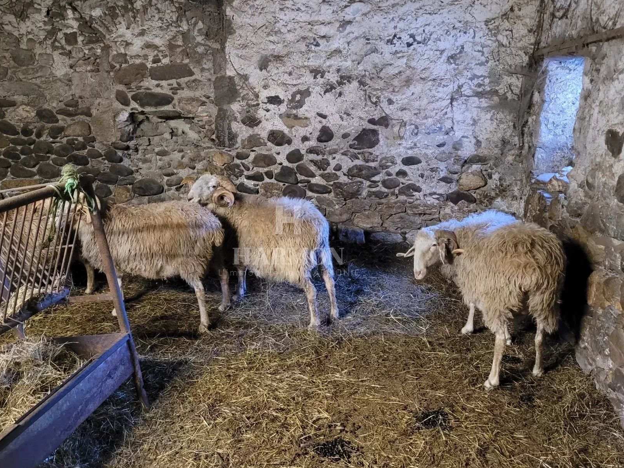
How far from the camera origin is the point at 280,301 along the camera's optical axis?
4.53 metres

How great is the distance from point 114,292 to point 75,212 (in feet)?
1.96

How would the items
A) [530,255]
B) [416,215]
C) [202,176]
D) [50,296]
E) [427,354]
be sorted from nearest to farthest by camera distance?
[50,296], [530,255], [427,354], [202,176], [416,215]

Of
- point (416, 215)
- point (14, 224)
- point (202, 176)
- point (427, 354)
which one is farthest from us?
point (416, 215)

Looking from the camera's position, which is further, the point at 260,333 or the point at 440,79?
the point at 440,79

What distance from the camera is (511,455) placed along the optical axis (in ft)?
8.43

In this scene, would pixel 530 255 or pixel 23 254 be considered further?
pixel 530 255

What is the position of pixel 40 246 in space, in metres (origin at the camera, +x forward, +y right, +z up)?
(2.22, -1.54, -0.07)

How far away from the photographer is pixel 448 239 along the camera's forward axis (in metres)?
3.49

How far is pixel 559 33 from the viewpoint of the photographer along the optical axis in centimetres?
400

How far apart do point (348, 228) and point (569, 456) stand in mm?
3459

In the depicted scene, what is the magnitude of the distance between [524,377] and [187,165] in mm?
4595

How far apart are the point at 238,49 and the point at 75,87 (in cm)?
227

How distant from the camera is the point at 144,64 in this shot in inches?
203

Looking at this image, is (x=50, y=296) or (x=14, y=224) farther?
(x=50, y=296)

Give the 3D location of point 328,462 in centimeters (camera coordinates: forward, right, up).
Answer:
(252, 10, -142)

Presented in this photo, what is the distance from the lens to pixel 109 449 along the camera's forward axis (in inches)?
101

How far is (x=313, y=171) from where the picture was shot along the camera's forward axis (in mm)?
5360

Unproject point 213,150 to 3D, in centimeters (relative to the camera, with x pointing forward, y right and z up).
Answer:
(552, -136, 114)

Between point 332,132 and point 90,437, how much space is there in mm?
4035

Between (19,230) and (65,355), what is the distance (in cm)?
175

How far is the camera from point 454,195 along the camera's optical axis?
5.19 metres

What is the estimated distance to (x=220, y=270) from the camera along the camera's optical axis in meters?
4.26
